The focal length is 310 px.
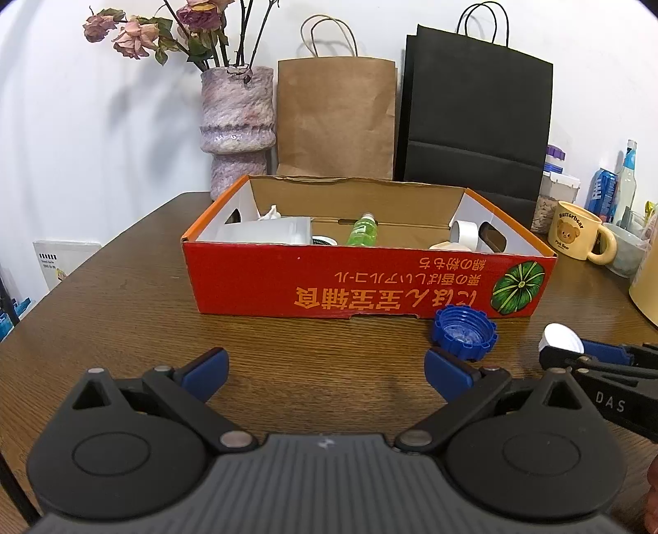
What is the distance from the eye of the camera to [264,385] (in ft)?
0.639

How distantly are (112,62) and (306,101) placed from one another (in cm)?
52.5

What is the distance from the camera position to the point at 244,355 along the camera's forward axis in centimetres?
21.7

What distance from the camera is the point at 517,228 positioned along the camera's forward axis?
296 mm

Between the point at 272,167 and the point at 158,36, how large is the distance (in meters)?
0.334

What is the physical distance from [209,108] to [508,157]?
0.500m

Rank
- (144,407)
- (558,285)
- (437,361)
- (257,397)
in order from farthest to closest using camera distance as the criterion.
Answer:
1. (558,285)
2. (257,397)
3. (437,361)
4. (144,407)

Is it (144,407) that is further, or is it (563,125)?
(563,125)

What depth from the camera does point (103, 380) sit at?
2.86 inches

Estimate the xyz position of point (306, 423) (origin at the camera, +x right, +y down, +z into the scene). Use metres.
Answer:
(-0.013, 0.091, 0.171)

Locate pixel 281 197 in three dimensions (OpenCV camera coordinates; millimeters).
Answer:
(-66, -111, 431)

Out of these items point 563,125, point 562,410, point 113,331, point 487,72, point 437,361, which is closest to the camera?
point 562,410

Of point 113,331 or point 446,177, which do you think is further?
point 446,177

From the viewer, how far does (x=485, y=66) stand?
1.174 feet

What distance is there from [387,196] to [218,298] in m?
0.291

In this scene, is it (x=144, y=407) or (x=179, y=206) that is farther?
(x=179, y=206)

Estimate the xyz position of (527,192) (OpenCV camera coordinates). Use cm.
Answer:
(35.1, -14.4, 44.3)

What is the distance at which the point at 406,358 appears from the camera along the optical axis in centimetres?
22.2

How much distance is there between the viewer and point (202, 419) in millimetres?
65

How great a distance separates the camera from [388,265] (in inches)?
8.93

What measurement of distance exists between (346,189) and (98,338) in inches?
14.24

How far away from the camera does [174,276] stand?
0.308 meters

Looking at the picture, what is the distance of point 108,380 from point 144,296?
0.761 feet
